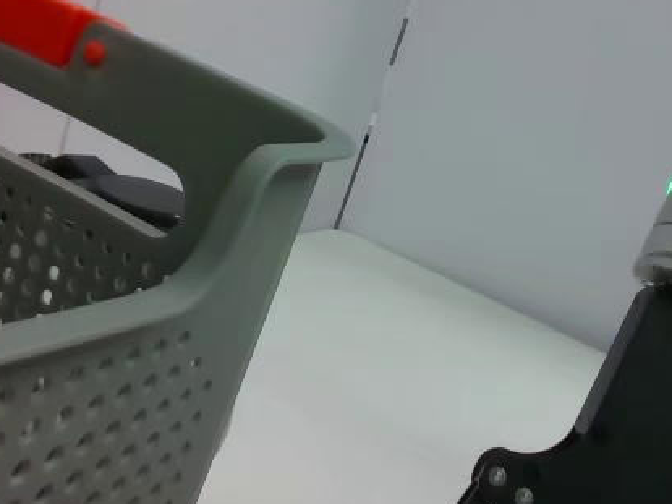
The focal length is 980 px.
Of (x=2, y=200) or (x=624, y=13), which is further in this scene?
(x=624, y=13)

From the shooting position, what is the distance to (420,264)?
923 mm

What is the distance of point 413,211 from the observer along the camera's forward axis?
3.016 ft

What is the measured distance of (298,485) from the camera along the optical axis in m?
0.478

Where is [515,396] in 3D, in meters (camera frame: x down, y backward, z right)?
(0.100, -0.681, 0.125)

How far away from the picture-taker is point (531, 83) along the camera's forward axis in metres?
0.860

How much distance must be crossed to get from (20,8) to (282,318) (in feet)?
1.124

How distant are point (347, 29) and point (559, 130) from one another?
0.207 metres

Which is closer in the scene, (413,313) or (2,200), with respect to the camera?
(2,200)

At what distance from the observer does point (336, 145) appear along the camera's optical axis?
289 millimetres

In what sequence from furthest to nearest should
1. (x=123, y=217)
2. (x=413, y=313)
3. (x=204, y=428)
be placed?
(x=413, y=313)
(x=123, y=217)
(x=204, y=428)

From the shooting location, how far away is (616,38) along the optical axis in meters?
0.827

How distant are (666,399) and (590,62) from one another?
0.583 m

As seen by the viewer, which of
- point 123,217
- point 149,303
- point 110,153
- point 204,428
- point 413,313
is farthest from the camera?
point 413,313

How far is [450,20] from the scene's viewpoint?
2.883 feet

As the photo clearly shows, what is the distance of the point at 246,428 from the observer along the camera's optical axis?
0.516 meters

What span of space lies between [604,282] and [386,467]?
0.411 metres

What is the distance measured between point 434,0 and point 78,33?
1.858 feet

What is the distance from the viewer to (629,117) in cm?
83.5

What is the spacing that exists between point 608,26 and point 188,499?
646 mm

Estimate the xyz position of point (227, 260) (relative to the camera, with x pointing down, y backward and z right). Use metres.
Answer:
(0.002, -0.245, -0.027)

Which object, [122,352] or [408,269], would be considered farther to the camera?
[408,269]

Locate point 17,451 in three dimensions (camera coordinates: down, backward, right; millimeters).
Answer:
(42, -214, -67)
